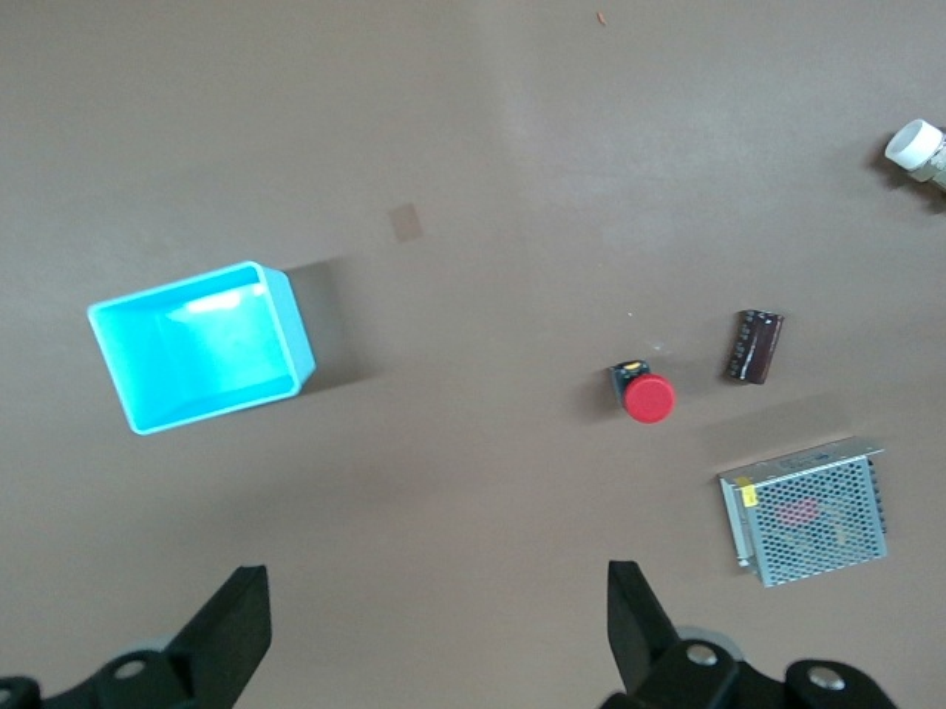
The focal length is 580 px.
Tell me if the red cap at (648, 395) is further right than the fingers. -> yes
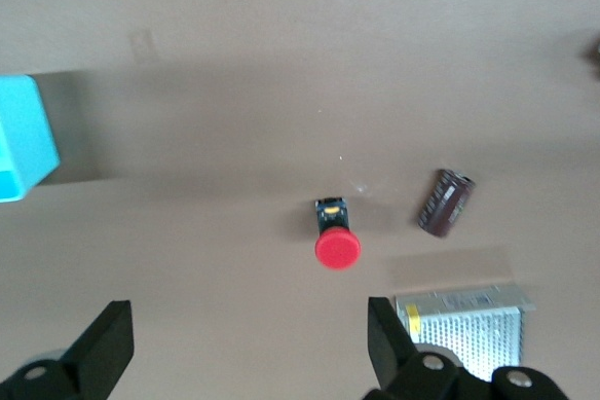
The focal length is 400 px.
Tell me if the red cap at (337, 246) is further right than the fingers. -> yes
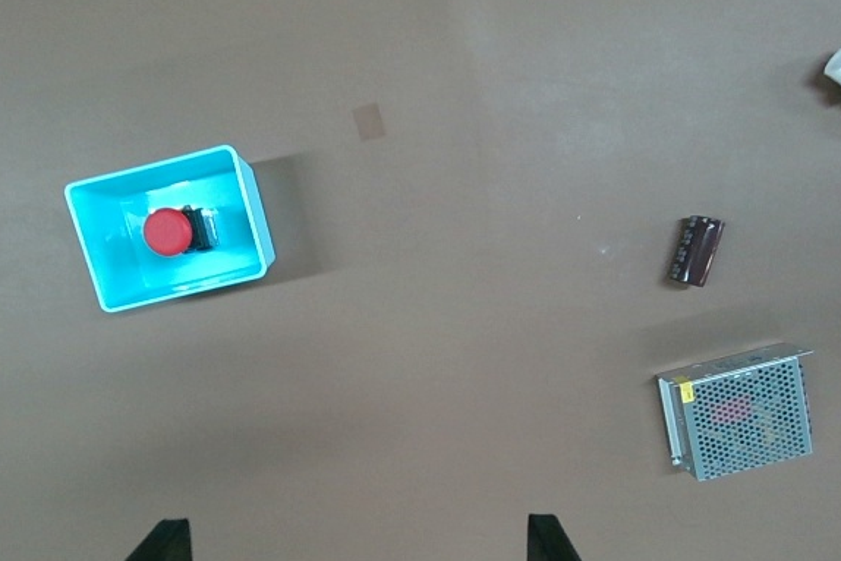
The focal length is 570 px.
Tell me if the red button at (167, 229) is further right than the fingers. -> no
